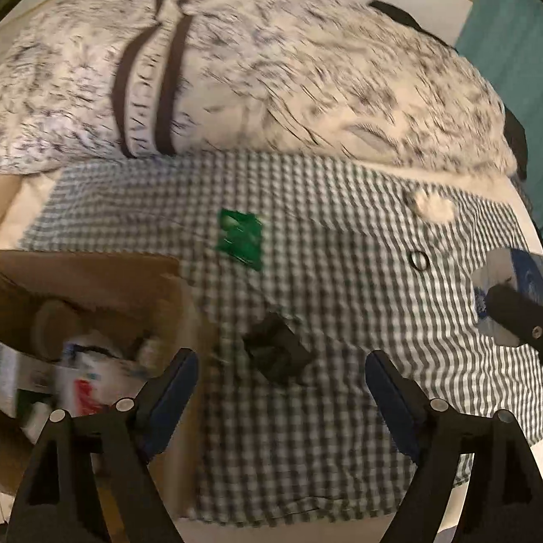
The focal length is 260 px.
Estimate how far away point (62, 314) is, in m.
0.242
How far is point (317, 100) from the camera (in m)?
0.342
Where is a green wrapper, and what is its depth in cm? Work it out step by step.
Location: (241, 240)
Endpoints: (219, 238), (262, 241)
Size in the image = sqrt((262 - 219)**2 + (241 - 238)**2) = 43 px
Real size ~ 5.8 cm
Depth = focal length * real size / size in the image = 260 * 5.8 / 43 = 35.1 cm
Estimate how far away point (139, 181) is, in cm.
36.0
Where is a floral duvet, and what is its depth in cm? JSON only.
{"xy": [291, 81], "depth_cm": 32.9}
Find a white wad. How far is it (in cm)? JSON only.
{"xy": [434, 206], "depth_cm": 36.6}
